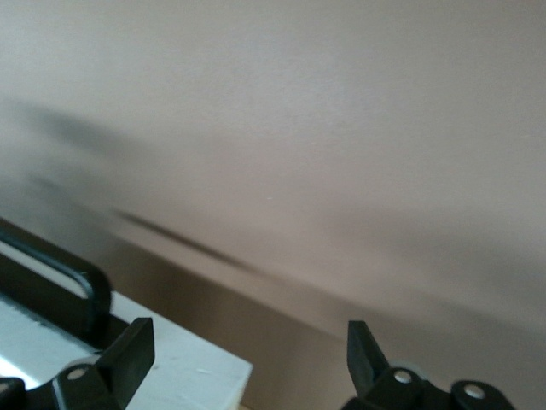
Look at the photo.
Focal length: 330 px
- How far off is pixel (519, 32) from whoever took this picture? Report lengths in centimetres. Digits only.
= 21.7
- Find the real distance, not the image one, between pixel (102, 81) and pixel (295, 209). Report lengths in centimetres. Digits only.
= 24.1
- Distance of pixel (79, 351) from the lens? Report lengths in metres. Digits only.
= 0.179
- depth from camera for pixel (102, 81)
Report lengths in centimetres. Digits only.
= 33.7
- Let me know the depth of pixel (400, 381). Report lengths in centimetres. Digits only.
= 10.0
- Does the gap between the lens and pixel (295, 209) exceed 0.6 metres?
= no
